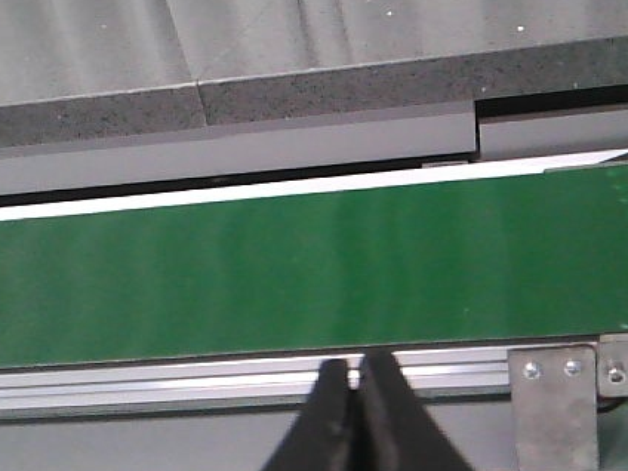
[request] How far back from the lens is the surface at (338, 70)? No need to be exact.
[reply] I'd estimate 58cm.
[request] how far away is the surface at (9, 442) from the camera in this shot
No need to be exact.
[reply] Around 41cm.
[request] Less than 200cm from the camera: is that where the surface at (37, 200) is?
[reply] yes
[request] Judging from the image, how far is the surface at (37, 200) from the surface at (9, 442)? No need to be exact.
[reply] Around 33cm, point to point.
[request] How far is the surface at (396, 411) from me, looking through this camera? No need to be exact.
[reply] 9cm.
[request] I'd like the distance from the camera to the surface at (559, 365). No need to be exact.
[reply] About 29cm from the camera.
